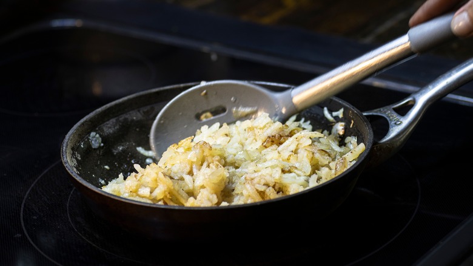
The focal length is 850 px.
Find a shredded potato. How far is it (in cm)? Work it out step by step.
Position in the image: (242, 164)
Edges: (102, 188), (364, 144)
Apparent size = √((364 - 102)² + (188 - 144)²) = 266 px
Actual size ≈ 16.2 cm
Depth = focal length × actual size / apparent size = 850 × 16.2 / 266 = 51.8 cm
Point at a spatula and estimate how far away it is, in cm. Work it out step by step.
Position in the image: (288, 101)
Edges: (150, 135), (453, 35)
Apparent size = √((453 - 150)² + (135 - 35)²) = 319 px
Actual size ≈ 21.6 cm
Depth = focal length × actual size / apparent size = 850 × 21.6 / 319 = 57.6 cm
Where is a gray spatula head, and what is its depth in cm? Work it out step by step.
Position in the image: (211, 109)
Edges: (151, 129), (288, 92)
Apparent size = √((288 - 151)² + (129 - 92)²) = 142 px
Actual size ≈ 9.7 cm
Depth = focal length × actual size / apparent size = 850 × 9.7 / 142 = 58.1 cm
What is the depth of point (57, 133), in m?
0.651
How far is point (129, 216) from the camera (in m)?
0.473
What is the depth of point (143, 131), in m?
0.601
